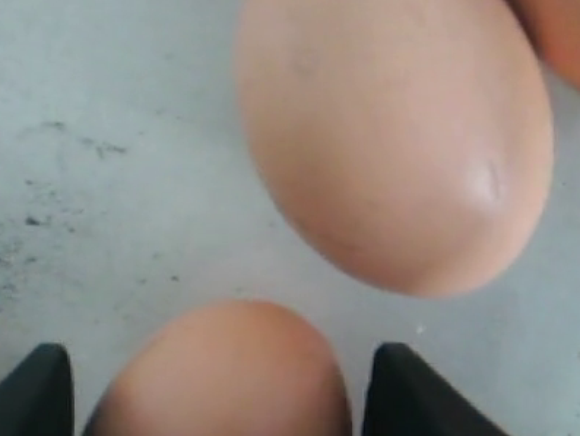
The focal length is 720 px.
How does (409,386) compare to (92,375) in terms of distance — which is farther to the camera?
(92,375)

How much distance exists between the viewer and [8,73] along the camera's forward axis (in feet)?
0.461

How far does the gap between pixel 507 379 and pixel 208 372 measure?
62 mm

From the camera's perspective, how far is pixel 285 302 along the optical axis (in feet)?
0.462

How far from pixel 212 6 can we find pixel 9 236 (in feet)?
0.204

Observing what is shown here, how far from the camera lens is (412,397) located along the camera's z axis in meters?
0.100

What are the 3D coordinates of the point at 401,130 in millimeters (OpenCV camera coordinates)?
(14, -11, 96)

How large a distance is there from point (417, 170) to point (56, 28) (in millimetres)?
81

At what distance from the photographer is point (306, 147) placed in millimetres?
98

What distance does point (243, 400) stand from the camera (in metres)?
0.104

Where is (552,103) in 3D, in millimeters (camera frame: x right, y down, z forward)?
(46, -20, 132)

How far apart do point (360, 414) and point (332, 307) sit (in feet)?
0.070

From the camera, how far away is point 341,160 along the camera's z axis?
98mm

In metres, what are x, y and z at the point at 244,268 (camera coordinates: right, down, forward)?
(-0.009, 0.010, 0.141)

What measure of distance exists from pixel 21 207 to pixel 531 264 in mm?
99

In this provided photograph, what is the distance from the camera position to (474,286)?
106mm

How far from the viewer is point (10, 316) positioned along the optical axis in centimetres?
14.6

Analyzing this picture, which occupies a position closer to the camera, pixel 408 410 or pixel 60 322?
pixel 408 410

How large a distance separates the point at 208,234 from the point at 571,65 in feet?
0.230

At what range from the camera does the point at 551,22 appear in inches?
4.04

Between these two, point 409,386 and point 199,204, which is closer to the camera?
point 409,386
